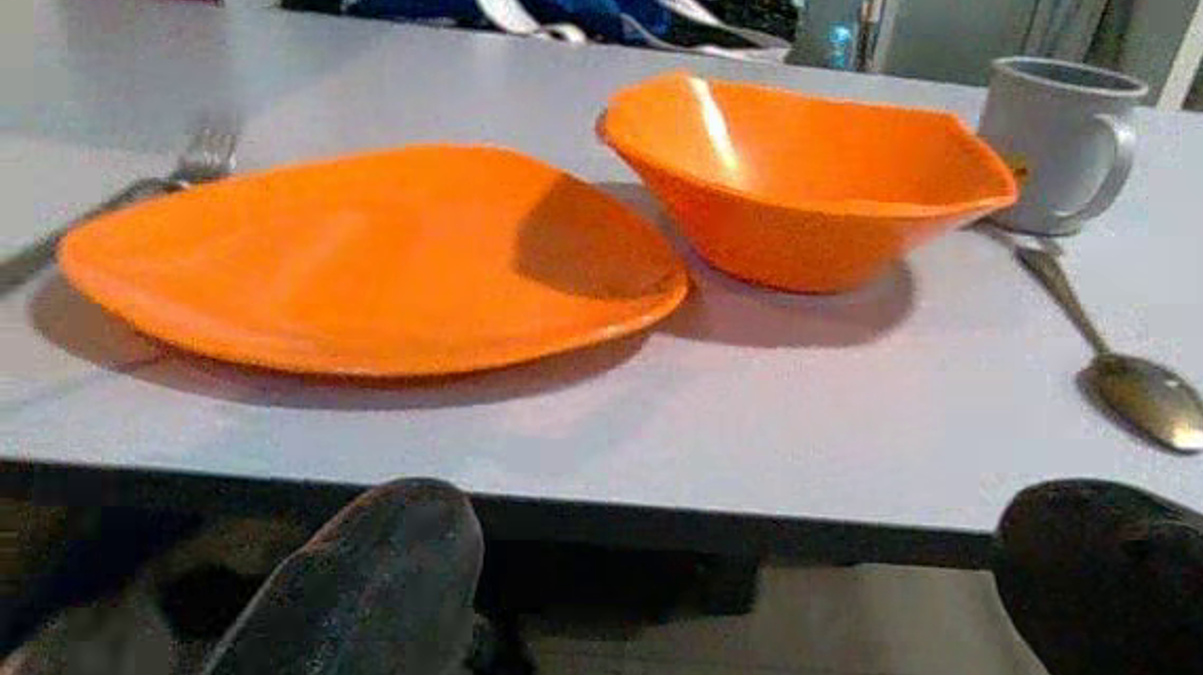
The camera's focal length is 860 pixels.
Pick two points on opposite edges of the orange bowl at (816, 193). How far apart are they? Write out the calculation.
Physical size ≈ 13.0 cm
Opposite edges: (632, 166), (977, 217)
Apparent size = √((977 - 632)² + (217 - 166)²) = 349 px
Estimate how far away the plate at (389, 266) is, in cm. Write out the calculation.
Physical size ≈ 20.4 cm
Opposite edges: (105, 307), (654, 228)
Apparent size = √((654 - 105)² + (307 - 228)²) = 555 px
Distance from the camera = focal length · physical size / apparent size = 860 · 20.4 / 555 = 31.6 cm
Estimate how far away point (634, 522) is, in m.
0.24
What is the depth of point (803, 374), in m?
0.31
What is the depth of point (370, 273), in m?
0.34
